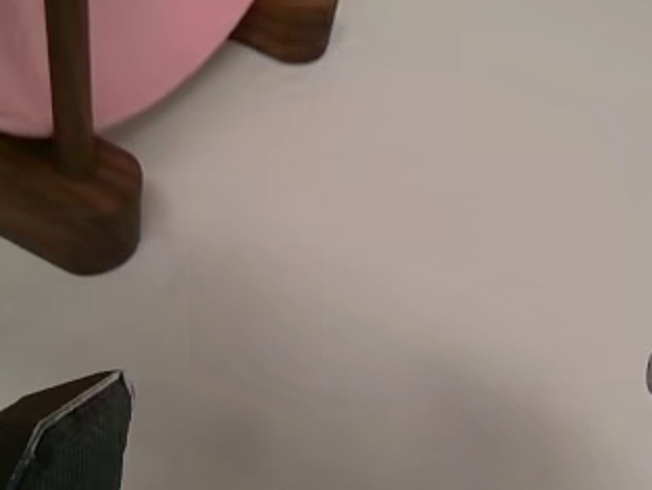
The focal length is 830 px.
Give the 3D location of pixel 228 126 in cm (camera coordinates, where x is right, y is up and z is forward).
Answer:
(-2.5, 3.0, 21.4)

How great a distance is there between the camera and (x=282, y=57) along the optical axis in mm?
238

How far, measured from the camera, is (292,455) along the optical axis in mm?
147

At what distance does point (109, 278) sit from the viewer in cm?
17.4

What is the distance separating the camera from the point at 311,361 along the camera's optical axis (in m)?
0.17

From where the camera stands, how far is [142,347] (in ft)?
0.53

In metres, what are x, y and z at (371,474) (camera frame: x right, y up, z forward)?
(0.008, -0.042, 0.146)

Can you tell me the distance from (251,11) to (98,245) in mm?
94

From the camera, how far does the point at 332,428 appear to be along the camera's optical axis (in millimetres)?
153

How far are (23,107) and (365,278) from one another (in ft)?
0.26

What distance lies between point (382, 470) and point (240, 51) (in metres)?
0.14

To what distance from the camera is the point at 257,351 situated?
16.6 centimetres

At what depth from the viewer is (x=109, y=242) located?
17.3 centimetres

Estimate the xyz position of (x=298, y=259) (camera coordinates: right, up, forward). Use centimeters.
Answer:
(-0.6, -0.4, 18.7)

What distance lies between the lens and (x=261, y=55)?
23.9 centimetres

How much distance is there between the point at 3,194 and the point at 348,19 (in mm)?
127

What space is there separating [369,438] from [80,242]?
7.2 centimetres
